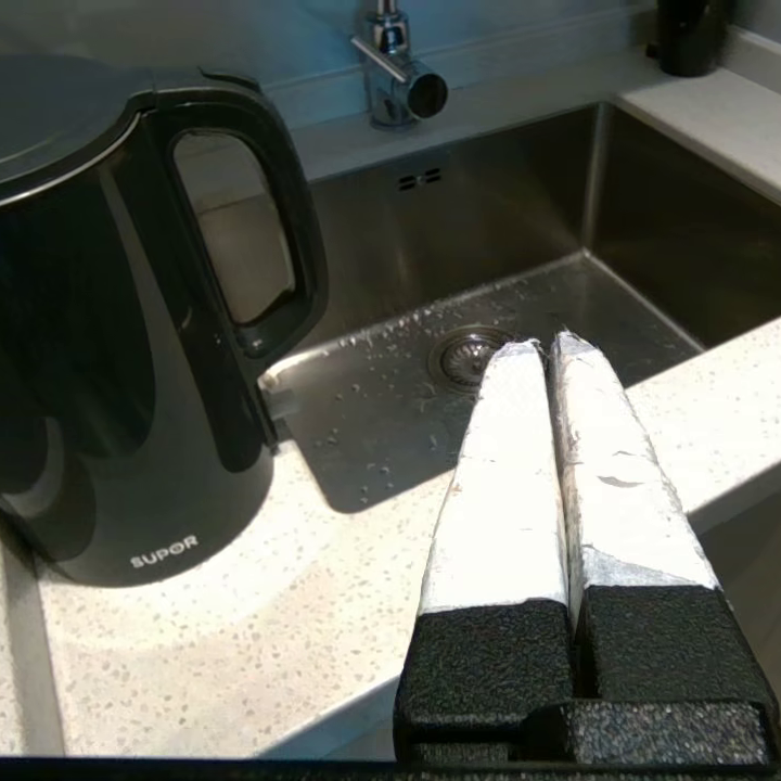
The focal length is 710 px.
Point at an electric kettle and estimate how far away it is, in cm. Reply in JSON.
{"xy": [26, 327], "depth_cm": 26.4}
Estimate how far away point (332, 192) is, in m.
0.715
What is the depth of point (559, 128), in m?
0.813
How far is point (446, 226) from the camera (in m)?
0.814
